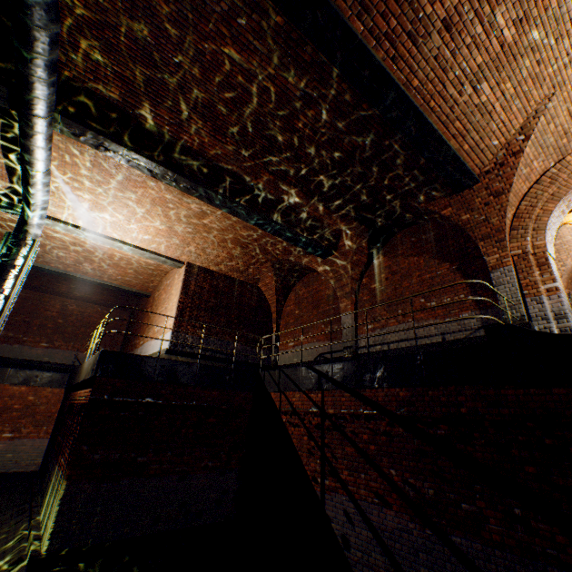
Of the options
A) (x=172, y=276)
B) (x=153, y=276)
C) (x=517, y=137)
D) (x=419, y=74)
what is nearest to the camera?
(x=419, y=74)

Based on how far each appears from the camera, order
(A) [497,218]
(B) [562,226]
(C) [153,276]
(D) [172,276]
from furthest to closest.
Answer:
(C) [153,276] > (D) [172,276] > (B) [562,226] > (A) [497,218]

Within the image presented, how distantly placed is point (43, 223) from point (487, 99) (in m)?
12.7

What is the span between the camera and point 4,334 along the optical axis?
1563cm

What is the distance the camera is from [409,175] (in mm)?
7662

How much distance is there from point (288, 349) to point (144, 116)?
395 inches

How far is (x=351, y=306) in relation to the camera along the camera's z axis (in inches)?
426

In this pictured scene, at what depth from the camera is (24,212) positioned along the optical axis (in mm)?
9239

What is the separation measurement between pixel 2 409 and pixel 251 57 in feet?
57.4

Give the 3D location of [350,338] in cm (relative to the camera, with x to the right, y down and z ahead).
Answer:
(230, 187, 1040)

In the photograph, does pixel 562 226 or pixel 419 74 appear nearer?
pixel 419 74

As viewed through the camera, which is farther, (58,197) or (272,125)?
(58,197)

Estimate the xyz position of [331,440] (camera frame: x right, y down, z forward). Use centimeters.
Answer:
(115, 388, 726)

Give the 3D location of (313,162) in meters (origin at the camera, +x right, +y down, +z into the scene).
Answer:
(0.74, -3.26, 7.69)

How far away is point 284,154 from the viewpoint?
750cm

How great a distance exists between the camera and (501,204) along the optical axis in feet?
23.9

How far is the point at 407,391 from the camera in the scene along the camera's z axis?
6.12 m

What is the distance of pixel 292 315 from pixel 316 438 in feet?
21.9

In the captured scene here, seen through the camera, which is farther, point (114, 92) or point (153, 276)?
point (153, 276)

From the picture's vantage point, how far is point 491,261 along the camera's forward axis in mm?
7416

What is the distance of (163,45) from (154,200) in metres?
4.76

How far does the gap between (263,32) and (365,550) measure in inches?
389

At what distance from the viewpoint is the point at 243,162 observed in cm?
771
